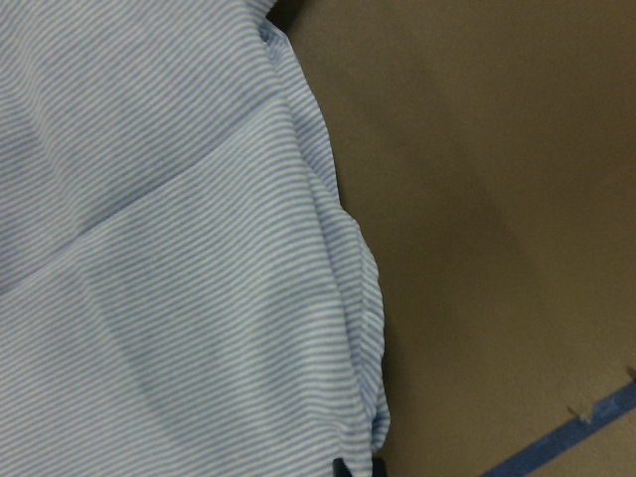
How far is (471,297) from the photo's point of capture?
188 millimetres

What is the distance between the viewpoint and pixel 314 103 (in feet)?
0.616

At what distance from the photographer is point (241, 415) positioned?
0.178 meters

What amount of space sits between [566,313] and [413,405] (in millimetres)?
73

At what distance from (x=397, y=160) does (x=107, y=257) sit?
124 mm

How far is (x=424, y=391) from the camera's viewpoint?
0.624ft

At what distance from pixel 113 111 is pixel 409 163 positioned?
0.122 m

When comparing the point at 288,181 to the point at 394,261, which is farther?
the point at 394,261

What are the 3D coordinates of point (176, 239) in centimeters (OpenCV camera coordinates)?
(-5.8, 0.1, 18.5)

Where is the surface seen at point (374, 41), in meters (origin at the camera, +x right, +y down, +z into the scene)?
(0.023, -0.081, 0.190)

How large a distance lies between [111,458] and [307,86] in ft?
0.558

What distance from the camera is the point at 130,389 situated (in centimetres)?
18.5

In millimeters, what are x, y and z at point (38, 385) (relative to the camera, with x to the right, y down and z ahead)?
(-116, 61, 189)

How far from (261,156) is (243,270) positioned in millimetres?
44

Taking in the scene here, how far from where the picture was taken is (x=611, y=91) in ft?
0.603

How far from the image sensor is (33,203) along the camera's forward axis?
19.7 centimetres

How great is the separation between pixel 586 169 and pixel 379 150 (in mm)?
84

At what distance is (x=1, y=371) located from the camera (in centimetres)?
19.1

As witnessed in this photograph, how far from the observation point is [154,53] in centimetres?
18.1
